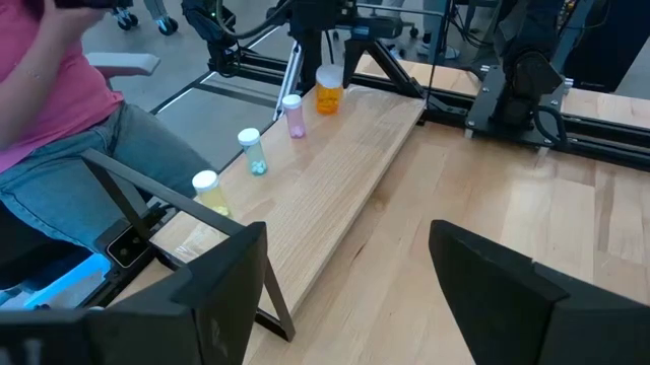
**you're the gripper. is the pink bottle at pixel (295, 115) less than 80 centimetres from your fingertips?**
Yep

